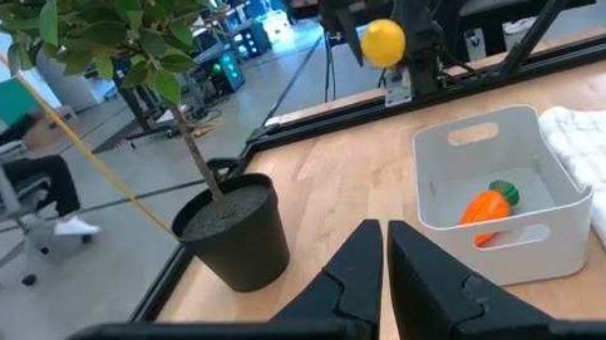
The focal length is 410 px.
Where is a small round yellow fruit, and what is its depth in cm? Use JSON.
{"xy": [384, 35], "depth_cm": 37.8}
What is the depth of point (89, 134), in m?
4.794
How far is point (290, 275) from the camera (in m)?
0.467
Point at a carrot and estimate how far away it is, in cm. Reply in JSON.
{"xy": [492, 203], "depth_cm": 40.3}
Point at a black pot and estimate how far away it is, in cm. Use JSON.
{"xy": [244, 252], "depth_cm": 42.5}
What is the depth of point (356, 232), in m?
0.098
